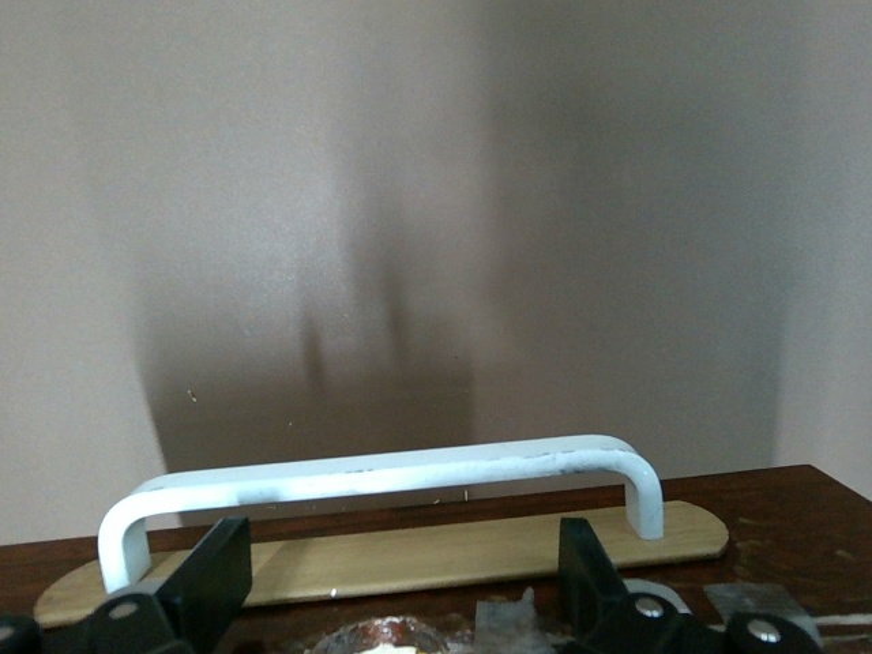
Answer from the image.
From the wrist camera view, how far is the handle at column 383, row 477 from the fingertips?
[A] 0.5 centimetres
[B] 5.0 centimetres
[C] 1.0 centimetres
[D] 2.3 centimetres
D
